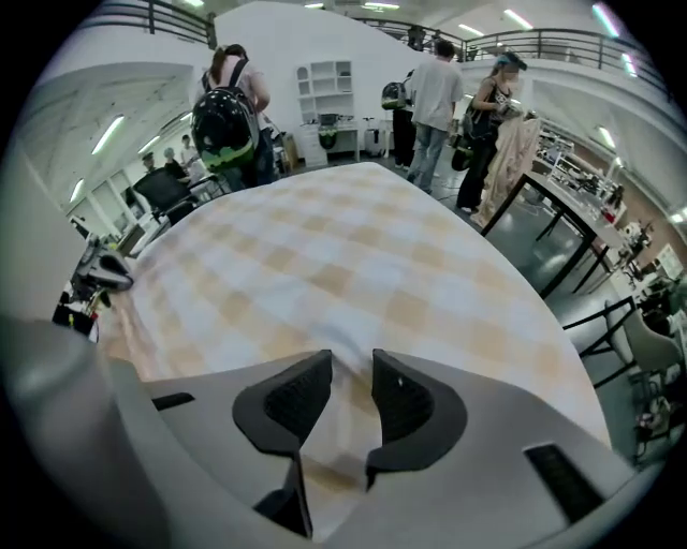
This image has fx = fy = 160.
The spot at column 342, row 152 is at a depth of 293.3 centimetres.
Judging by eye, the spot at column 320, row 338 is 11.2 centimetres from the camera.
For the spot at column 380, row 323 versus the spot at column 302, row 189, the deeper object is the spot at column 302, row 189.
The distance from the camera to the spot at column 376, row 246 comes out to 17.1 centimetres.
